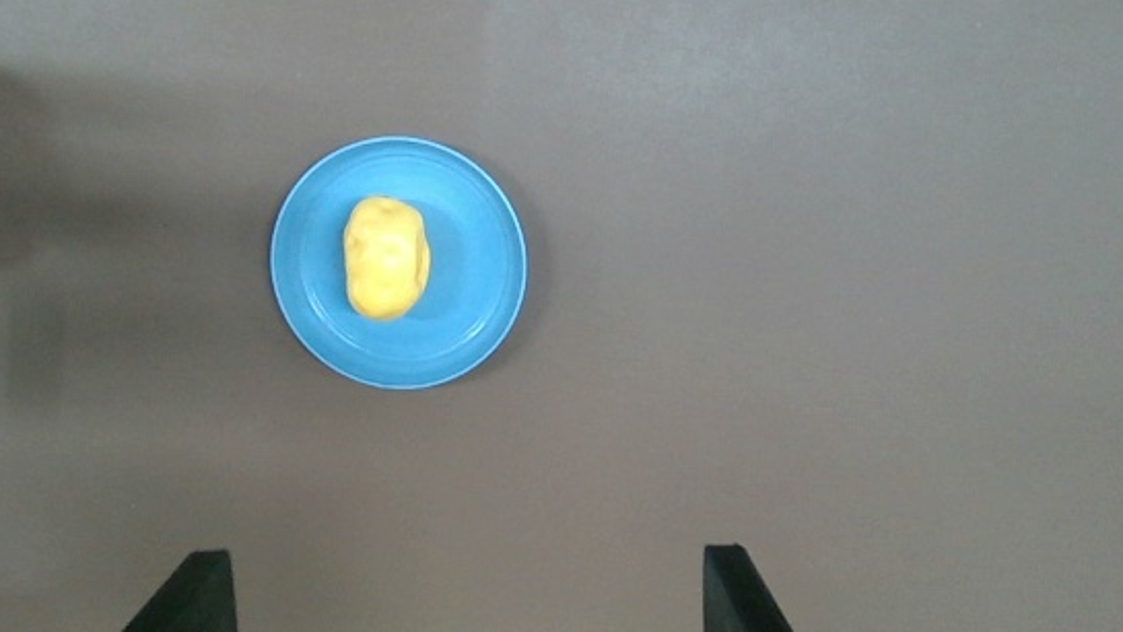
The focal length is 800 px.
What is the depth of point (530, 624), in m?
0.704
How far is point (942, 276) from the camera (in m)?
0.634
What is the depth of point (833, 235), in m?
0.630
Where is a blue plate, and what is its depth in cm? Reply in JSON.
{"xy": [468, 307], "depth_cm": 64.1}
